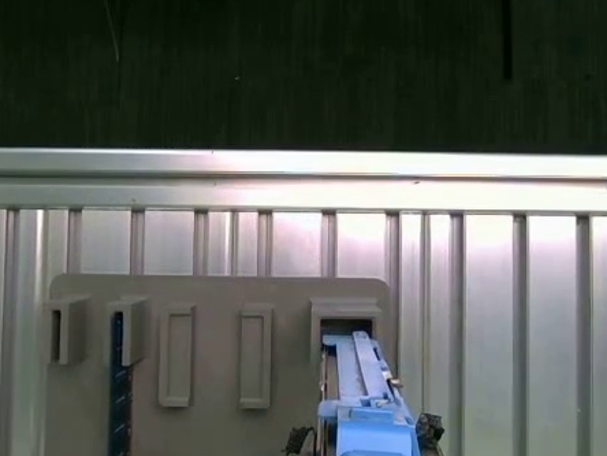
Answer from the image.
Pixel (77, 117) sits 116.8 centimetres from the camera.
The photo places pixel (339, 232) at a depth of 33.4 centimetres.
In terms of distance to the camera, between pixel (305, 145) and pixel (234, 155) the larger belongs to pixel (305, 145).
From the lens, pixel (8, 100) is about 117.9 centimetres away.
